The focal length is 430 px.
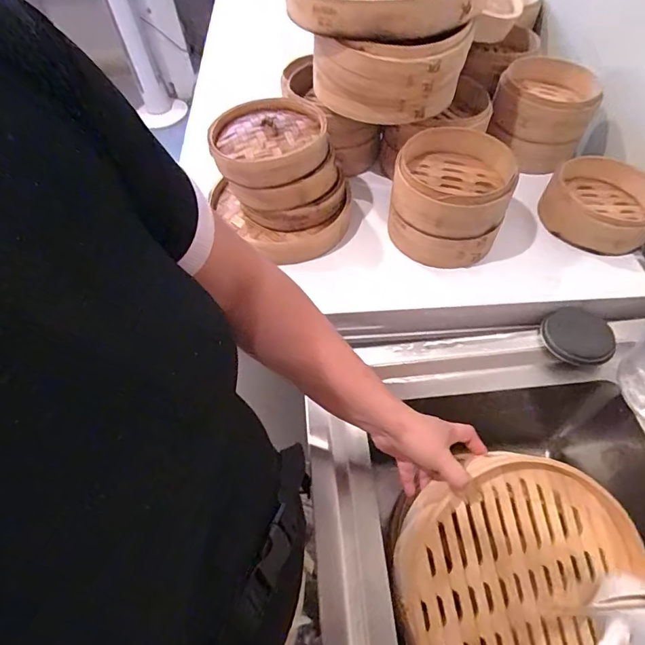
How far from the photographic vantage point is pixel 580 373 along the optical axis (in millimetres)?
516

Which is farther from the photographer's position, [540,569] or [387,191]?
[387,191]

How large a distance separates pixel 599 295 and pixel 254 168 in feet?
1.49

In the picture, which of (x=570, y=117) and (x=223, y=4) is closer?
(x=570, y=117)

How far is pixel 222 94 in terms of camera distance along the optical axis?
1.53 metres

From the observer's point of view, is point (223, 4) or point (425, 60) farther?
point (223, 4)

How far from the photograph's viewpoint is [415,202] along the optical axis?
20.21 inches

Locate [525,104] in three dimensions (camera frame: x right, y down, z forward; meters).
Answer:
(0.288, -0.309, 0.617)

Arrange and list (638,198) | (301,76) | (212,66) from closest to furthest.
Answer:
1. (638,198)
2. (301,76)
3. (212,66)

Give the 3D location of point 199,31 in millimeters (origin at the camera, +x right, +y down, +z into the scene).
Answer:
(-617, -1457, 2177)

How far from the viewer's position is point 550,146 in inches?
25.38

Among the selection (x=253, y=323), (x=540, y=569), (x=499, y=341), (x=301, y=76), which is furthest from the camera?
(x=301, y=76)

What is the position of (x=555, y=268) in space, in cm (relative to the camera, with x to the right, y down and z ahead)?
(30.6, -7.1, 57.0)

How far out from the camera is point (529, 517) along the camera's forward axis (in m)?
0.45

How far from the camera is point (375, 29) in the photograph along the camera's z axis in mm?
466

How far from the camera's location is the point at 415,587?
1.375 ft

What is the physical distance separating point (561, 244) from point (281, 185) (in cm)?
39.1

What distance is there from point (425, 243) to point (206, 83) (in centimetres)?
133.1

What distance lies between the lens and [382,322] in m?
0.56

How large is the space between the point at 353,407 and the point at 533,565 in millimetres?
246

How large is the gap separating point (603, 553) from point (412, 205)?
0.43 m

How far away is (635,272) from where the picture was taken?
56.6 centimetres

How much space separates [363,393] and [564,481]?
0.24 m
